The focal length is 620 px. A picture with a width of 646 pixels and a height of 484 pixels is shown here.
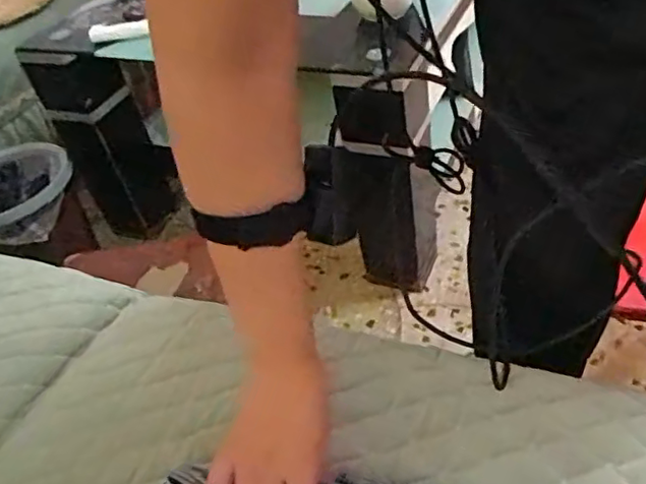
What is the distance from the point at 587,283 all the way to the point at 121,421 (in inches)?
17.74

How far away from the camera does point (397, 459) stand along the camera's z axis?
1.670 ft

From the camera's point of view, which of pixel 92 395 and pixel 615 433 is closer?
pixel 615 433

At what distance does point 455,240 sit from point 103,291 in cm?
75.8

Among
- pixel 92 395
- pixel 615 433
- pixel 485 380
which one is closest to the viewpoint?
pixel 615 433

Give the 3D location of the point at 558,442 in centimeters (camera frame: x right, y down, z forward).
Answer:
(19.5, 16.5, 49.1)

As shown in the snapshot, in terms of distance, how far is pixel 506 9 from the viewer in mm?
485

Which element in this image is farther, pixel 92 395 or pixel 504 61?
pixel 92 395

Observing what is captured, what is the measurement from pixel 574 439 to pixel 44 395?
20.42 inches

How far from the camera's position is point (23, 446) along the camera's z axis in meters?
0.607

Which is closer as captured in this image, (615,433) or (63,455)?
(615,433)

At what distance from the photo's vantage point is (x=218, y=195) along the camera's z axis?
0.368 metres

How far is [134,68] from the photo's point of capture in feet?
4.385

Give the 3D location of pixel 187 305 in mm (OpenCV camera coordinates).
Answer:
(-144, 70, 691)

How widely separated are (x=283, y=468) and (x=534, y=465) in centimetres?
20.7

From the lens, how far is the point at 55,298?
0.764 m

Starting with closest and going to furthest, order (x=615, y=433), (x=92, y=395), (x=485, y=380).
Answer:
1. (x=615, y=433)
2. (x=485, y=380)
3. (x=92, y=395)

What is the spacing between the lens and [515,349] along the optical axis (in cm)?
58.0

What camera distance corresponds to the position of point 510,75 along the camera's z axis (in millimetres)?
502

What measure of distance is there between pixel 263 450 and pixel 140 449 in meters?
0.188

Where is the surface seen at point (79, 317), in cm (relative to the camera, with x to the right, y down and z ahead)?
(-27.9, 8.9, 74.5)

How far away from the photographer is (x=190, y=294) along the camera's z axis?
0.983 meters

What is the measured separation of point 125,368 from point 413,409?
0.987ft
